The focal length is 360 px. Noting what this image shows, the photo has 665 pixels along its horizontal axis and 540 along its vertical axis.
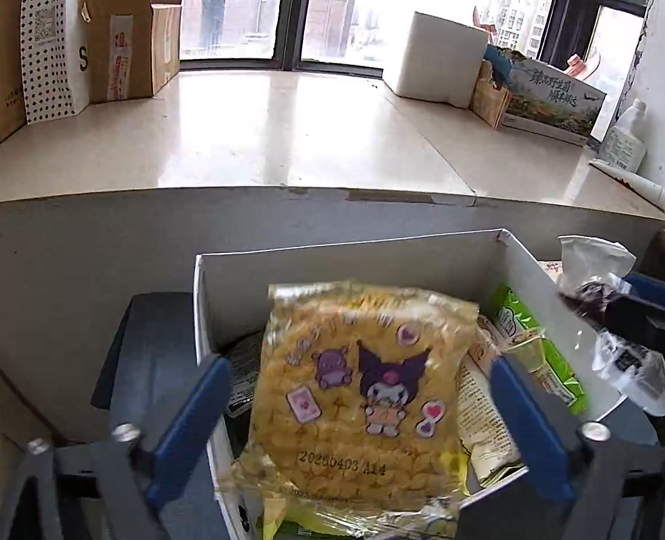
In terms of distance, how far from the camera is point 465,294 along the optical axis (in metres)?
0.359

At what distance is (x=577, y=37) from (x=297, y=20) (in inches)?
29.74

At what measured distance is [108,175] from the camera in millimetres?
300

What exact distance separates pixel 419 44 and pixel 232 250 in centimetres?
52.0

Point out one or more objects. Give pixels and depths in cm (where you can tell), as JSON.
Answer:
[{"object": "yellow cartoon snack pack", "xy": [358, 397]}, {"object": "grey cloth", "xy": [149, 380], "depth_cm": 29.1}]

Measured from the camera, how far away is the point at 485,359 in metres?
0.278

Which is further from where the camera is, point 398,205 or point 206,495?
point 398,205

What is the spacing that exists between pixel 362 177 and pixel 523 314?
0.208 m

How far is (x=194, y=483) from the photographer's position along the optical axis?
0.753 ft

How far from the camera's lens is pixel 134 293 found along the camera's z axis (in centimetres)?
36.1

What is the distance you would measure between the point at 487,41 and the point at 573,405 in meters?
0.655

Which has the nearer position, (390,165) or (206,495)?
(206,495)

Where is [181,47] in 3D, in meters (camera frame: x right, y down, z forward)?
(-0.360, -0.502, 0.650)

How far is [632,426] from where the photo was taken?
11.04 inches

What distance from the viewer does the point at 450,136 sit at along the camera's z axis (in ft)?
1.627

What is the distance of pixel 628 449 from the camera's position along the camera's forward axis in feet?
0.170

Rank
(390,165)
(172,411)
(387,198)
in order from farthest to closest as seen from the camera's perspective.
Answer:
(390,165)
(387,198)
(172,411)

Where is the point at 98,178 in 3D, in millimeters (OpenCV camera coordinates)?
(-237, -88, 293)
